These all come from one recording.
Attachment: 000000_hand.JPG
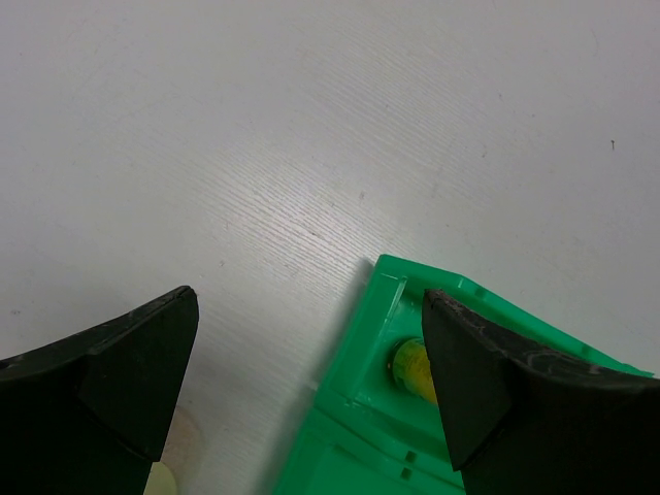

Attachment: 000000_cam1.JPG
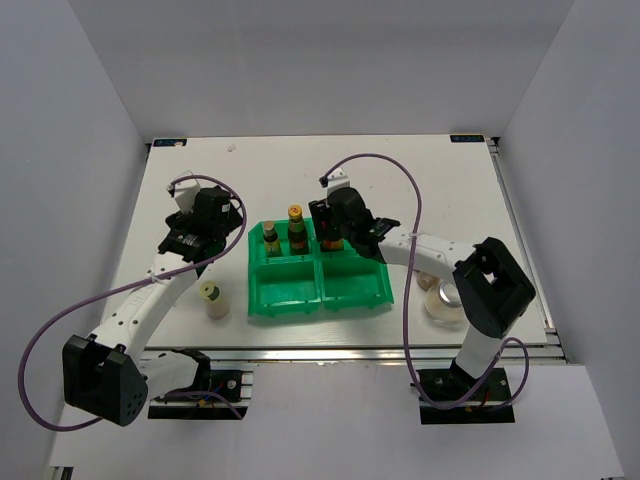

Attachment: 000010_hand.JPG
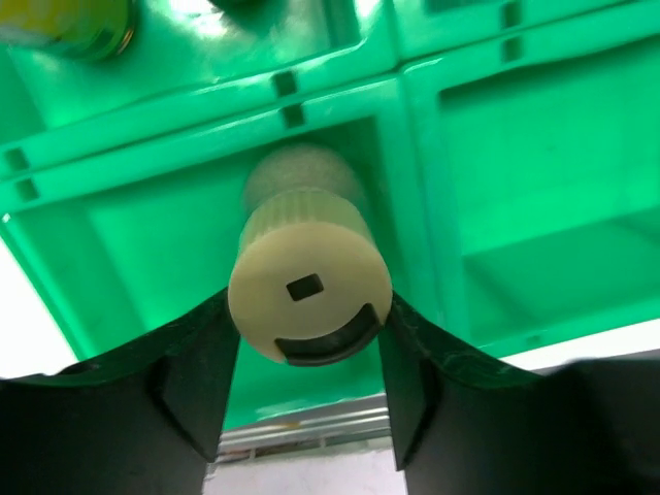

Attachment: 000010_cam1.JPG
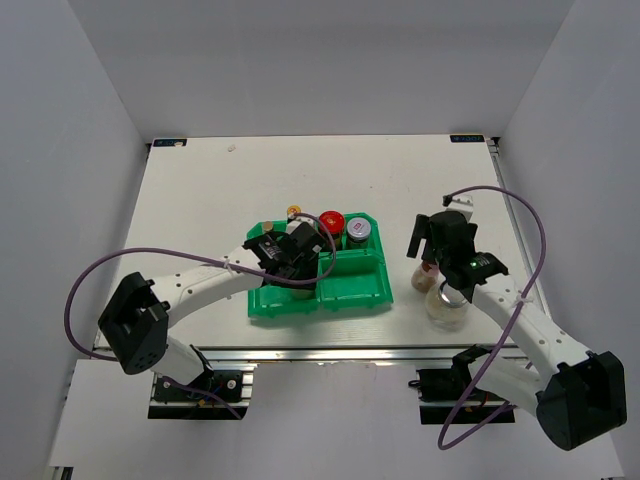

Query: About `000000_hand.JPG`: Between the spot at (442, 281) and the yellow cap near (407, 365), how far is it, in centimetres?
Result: about 6.8 centimeters
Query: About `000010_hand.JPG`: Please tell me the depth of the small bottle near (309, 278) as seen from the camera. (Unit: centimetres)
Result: about 11.0 centimeters
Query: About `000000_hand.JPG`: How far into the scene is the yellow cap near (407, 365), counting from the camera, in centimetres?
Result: about 29.0 centimeters
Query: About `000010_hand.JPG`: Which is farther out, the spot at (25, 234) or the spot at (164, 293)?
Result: the spot at (164, 293)
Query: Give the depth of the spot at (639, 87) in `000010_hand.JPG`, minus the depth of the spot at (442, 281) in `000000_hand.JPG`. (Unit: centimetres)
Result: -6.8 centimeters
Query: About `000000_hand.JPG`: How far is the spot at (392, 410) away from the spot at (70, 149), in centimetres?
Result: about 31.5 centimeters
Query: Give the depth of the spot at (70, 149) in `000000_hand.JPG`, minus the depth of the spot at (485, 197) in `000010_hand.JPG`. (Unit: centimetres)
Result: 7.3 centimeters
